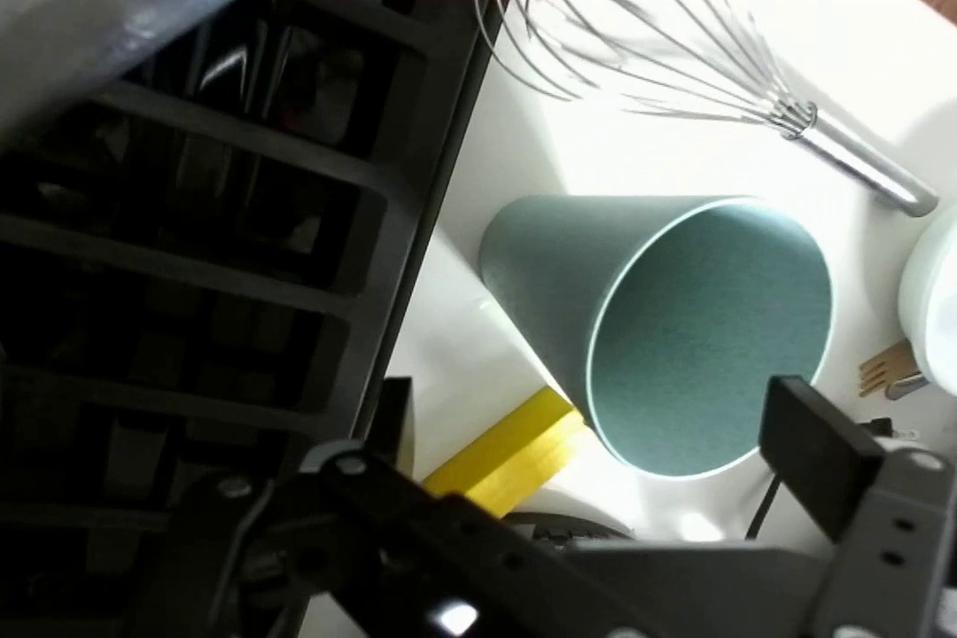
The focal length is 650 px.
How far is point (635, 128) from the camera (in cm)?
30.6
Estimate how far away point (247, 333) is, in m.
0.282
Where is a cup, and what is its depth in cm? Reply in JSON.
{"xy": [662, 293], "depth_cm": 27.0}
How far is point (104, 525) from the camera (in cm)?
24.2
